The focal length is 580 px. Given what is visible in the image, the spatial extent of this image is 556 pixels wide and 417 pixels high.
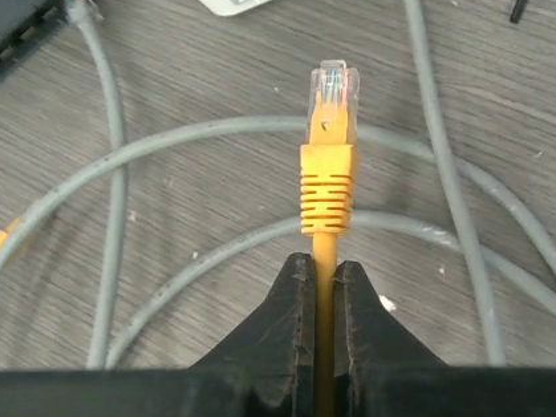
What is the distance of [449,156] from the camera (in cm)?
20.0

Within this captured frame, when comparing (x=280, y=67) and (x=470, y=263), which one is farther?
(x=280, y=67)

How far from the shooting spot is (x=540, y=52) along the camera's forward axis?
0.662 ft

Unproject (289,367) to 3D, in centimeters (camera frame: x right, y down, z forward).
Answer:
(0.2, 2.2, 7.9)

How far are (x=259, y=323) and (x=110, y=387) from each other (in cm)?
6.4

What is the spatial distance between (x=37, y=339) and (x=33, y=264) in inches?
1.36

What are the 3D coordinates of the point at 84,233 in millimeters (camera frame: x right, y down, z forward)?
(-87, 11, 270)

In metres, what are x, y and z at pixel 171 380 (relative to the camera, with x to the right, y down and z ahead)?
(-0.006, 0.010, 0.035)

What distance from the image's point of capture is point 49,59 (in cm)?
27.7

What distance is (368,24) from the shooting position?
22.4cm

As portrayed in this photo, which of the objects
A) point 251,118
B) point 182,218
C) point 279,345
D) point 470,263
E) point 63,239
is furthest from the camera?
point 63,239

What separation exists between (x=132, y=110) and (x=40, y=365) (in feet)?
0.414

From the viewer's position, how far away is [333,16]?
229 millimetres

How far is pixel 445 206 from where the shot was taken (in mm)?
214

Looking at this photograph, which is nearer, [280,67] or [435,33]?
[435,33]

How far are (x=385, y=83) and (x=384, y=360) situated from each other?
0.160 m

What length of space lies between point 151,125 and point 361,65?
0.096 meters

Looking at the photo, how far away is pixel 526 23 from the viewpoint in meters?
0.203

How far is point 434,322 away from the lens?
0.216 m

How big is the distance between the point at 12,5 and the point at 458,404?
270 millimetres

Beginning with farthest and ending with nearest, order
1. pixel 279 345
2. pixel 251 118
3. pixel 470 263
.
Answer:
1. pixel 251 118
2. pixel 470 263
3. pixel 279 345

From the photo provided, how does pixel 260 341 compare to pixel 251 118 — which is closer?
pixel 260 341

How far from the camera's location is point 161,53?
0.256m
